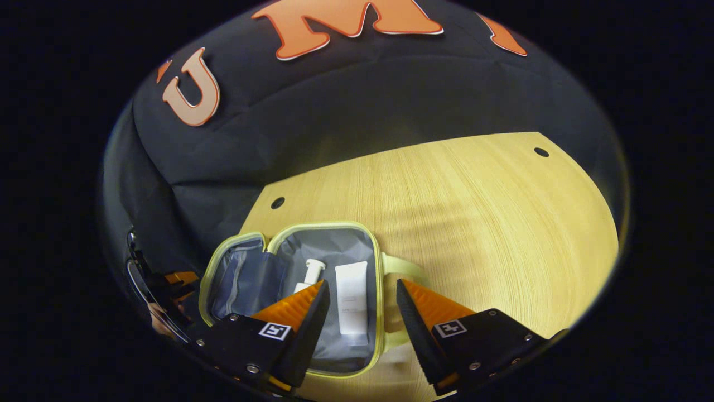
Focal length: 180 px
I'd like the distance from the camera to the spot at pixel (210, 177).
A) 72.2 cm
B) 46.6 cm
C) 112.0 cm
D) 30.1 cm
Answer:
B) 46.6 cm
I'd like the distance from the camera to the spot at pixel (437, 278).
A) 23.7 cm
B) 11.1 cm
Answer:
A) 23.7 cm
I'd like the distance from the camera to the spot at pixel (229, 149).
A) 24.3 cm
B) 110.1 cm
C) 40.2 cm
D) 66.5 cm
Answer:
C) 40.2 cm
I'd like the distance from the camera to the spot at pixel (380, 166).
A) 47.5 cm
B) 76.3 cm
Answer:
A) 47.5 cm
I'd like the distance from the camera to the spot at pixel (426, 87).
A) 29.6 cm
B) 45.7 cm
Answer:
A) 29.6 cm
I'd like the distance from the camera to the spot at pixel (402, 127).
A) 40.8 cm
B) 19.9 cm
C) 9.7 cm
Answer:
A) 40.8 cm
How long would a straight line from the spot at pixel (402, 127) to the spot at pixel (229, 149) be?
A) 84.7 cm
B) 49.7 cm
Answer:
B) 49.7 cm
